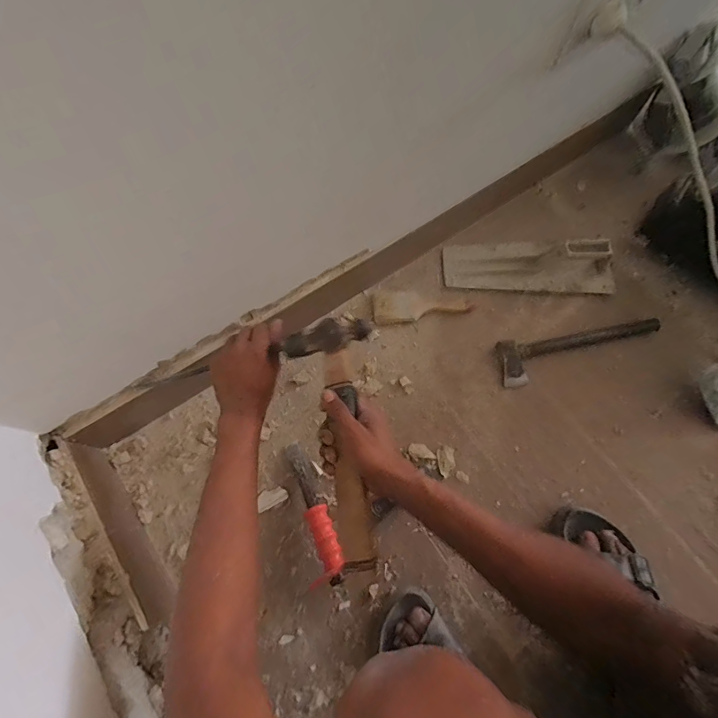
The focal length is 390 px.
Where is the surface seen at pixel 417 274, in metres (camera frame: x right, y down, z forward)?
(0.108, -0.157, 0.715)

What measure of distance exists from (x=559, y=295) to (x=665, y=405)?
238mm

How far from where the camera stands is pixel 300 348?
1.578 ft

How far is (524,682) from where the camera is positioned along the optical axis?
495 mm

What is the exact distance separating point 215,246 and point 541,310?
60.4 centimetres

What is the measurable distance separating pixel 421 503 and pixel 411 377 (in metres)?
0.26

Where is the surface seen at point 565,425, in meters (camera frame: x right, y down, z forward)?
(0.332, 0.107, 0.623)

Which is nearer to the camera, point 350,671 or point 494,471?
point 350,671

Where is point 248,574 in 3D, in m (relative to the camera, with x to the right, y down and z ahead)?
(-0.101, 0.197, 0.355)

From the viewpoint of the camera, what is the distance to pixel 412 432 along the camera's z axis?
607 mm

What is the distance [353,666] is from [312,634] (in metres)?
0.07

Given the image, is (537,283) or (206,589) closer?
(206,589)

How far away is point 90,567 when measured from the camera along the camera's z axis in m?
0.44

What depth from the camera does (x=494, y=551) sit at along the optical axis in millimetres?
395

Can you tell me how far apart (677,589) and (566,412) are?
0.888ft

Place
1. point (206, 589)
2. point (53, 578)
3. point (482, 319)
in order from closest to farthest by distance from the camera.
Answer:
1. point (206, 589)
2. point (53, 578)
3. point (482, 319)

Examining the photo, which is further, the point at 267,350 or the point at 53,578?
the point at 267,350

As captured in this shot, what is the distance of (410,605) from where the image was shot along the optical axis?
20.04 inches

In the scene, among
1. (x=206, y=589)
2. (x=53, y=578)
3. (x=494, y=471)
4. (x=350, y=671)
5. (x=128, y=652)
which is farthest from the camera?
(x=494, y=471)

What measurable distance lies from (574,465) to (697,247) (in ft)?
1.34

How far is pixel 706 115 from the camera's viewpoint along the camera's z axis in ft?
2.54

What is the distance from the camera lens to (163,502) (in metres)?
0.57

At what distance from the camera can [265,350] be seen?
0.49 meters
